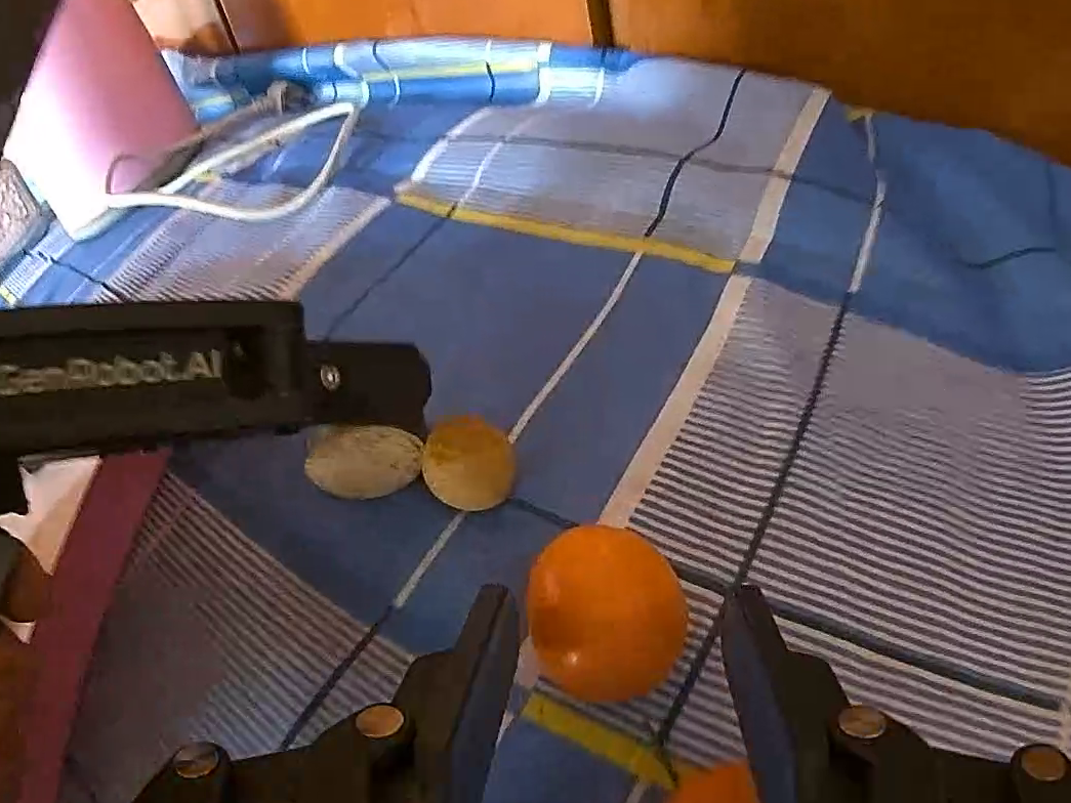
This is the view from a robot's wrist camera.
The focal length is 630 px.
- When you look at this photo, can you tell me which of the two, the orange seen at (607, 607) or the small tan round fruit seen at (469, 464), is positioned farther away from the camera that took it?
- The small tan round fruit
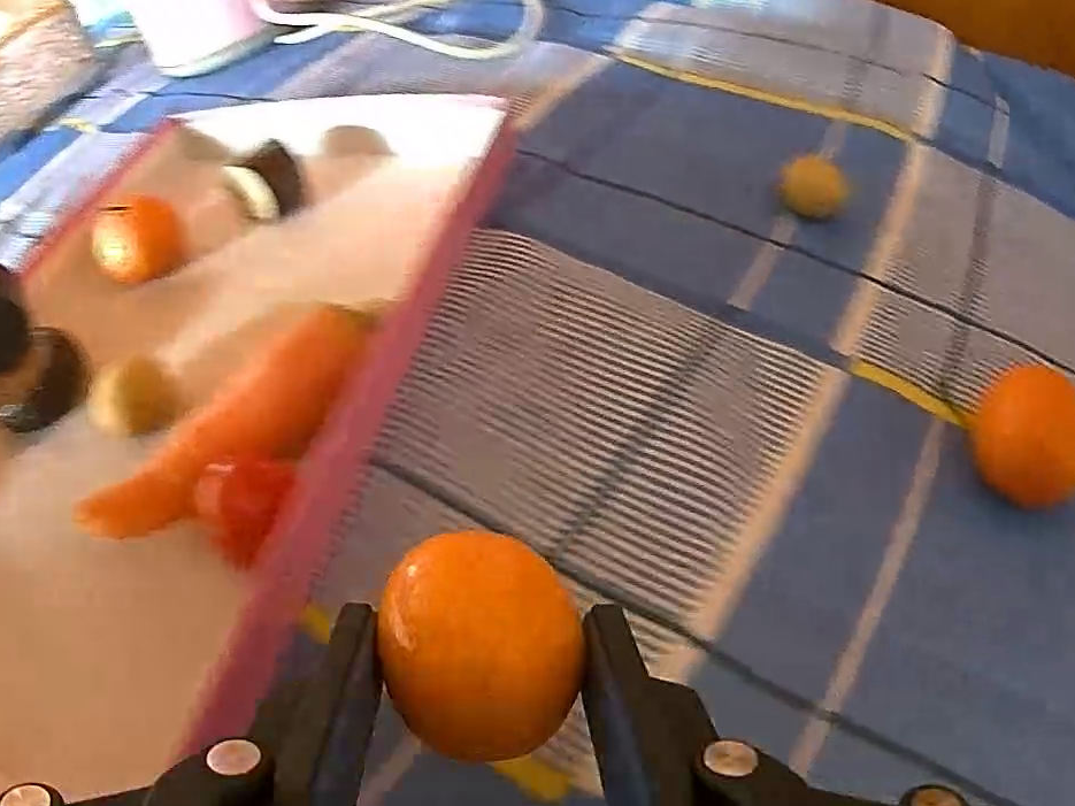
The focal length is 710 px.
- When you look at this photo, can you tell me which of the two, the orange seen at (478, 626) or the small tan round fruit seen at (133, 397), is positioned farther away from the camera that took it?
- The small tan round fruit
